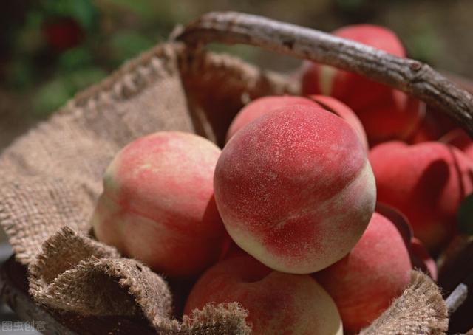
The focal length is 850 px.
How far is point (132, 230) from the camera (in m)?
0.41
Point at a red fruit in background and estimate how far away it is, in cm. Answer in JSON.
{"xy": [367, 92], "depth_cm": 50.2}
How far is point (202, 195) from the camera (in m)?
0.41
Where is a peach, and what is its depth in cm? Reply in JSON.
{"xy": [295, 189], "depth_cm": 36.8}
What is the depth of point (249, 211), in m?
0.37
